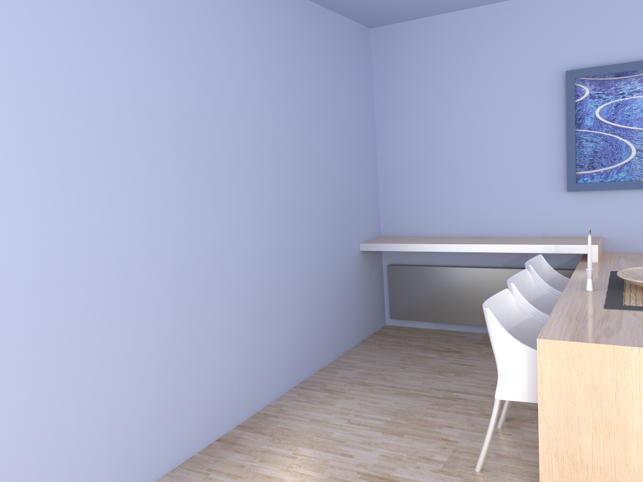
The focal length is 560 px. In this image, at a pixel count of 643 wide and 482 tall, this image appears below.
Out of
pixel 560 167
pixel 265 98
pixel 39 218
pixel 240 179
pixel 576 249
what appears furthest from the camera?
pixel 560 167

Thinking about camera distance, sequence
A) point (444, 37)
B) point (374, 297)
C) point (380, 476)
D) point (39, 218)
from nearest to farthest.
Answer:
point (39, 218) < point (380, 476) < point (444, 37) < point (374, 297)

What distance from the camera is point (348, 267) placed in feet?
15.0

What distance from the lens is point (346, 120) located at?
14.9 feet

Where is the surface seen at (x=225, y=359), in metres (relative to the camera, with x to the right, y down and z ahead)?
(-0.55, 0.68, 3.22)

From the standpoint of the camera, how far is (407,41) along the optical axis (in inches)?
188

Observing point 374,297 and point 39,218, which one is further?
point 374,297

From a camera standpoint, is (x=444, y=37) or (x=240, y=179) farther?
(x=444, y=37)

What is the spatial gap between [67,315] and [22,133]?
75 cm

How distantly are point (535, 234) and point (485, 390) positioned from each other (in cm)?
150

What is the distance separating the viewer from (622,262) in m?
3.82

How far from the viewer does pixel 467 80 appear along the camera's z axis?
4.58 m

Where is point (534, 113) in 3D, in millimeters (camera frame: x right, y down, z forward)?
(1669, -995, 4359)

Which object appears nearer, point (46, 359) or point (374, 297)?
point (46, 359)

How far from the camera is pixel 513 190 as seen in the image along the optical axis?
452 cm

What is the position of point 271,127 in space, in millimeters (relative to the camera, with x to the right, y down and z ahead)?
(-324, -739, 3610)

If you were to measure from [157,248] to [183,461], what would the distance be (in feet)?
3.72

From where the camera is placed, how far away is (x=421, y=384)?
3.76 m

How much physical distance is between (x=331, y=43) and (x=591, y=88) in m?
1.96

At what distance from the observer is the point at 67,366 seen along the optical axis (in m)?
2.33

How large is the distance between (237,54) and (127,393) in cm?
199

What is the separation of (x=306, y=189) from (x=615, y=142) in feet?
7.47

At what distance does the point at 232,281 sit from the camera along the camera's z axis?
10.7ft
